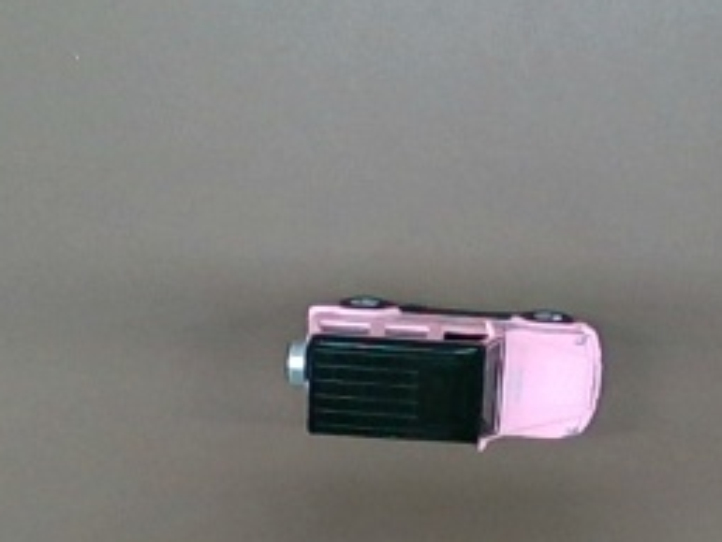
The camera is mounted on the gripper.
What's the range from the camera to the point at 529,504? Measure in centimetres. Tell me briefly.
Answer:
The camera sees the point at 529,504 at a depth of 49.1 cm.
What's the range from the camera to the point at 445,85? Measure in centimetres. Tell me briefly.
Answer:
The camera sees the point at 445,85 at a depth of 46.2 cm.
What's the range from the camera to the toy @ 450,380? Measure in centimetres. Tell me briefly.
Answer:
The camera sees the toy @ 450,380 at a depth of 40.7 cm.
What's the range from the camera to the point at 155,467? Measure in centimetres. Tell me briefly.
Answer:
The camera sees the point at 155,467 at a depth of 50.5 cm.
